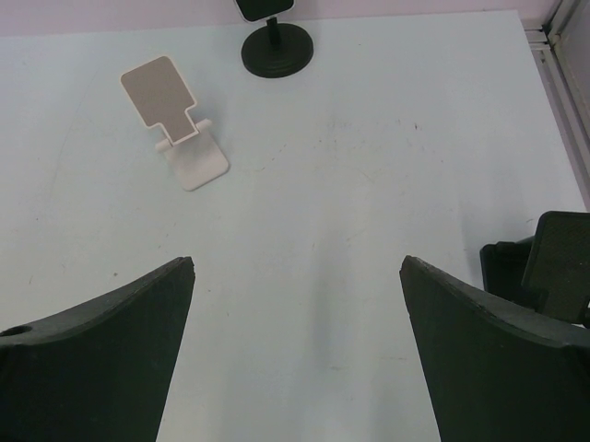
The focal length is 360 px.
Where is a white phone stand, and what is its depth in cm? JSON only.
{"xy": [160, 96], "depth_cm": 40.1}
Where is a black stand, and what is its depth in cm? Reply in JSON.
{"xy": [277, 50], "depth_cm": 54.0}
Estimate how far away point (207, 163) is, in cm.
46.7
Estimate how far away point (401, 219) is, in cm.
40.4
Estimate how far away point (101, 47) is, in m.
0.610
